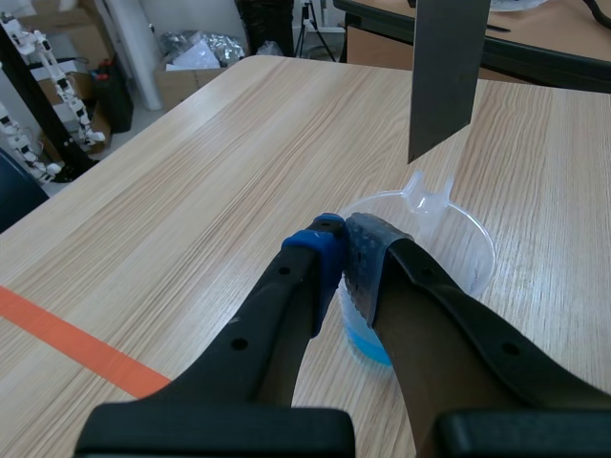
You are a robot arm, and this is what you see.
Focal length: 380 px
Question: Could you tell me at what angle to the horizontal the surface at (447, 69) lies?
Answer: 86°.

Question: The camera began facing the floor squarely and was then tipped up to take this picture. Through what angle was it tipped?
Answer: 45°.

